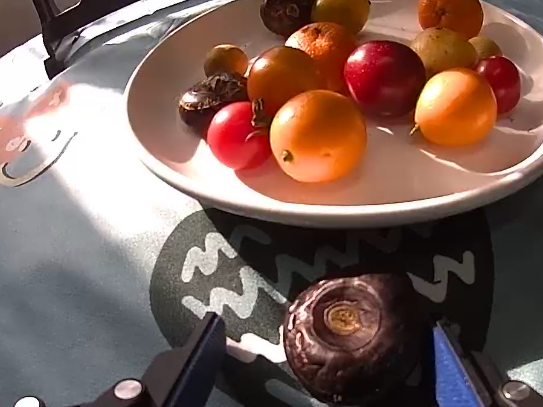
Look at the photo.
(1) Is the dark purple wrinkled fruit at x=353, y=333 more than 0.9 in wide, edge to edge? (yes/no)
Solution: Yes.
(2) In terms of distance to the camera, which is greater: the white plate or the dark purple wrinkled fruit at x=353, y=333?
Solution: The white plate.
